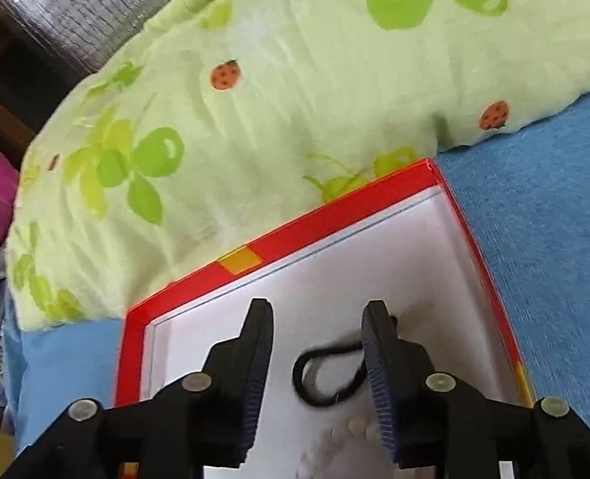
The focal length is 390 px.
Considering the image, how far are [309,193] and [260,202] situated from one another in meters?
0.032

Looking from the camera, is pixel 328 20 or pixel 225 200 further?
pixel 225 200

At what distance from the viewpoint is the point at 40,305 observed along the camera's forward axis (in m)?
0.331

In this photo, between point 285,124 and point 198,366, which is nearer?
point 285,124

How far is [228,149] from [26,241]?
29.4 cm

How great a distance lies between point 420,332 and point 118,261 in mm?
226

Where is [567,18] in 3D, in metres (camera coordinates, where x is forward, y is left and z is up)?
(0.133, -0.137, 0.109)

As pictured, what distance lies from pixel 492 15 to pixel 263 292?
0.211m

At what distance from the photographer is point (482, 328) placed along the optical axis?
6.23 inches

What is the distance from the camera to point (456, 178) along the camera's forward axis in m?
0.210

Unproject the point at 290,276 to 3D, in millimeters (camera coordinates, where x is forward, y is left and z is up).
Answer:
(243, 3, -23)

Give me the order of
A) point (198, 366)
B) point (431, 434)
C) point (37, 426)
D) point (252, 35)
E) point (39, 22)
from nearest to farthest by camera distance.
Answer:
point (431, 434) < point (252, 35) < point (198, 366) < point (37, 426) < point (39, 22)

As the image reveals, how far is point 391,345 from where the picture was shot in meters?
0.096

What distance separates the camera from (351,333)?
199 mm

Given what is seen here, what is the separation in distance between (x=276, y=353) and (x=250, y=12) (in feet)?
0.673

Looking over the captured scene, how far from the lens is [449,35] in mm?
150

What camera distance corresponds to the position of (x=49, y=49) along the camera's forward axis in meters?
0.704

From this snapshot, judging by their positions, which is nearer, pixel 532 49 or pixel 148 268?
pixel 532 49

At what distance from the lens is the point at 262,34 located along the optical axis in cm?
18.8

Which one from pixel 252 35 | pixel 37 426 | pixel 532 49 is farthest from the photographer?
pixel 37 426

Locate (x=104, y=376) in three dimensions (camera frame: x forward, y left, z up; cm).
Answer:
(33.4, 19.1, -13.9)

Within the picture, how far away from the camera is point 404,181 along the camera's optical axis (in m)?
0.200

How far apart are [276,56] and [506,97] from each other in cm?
12.1
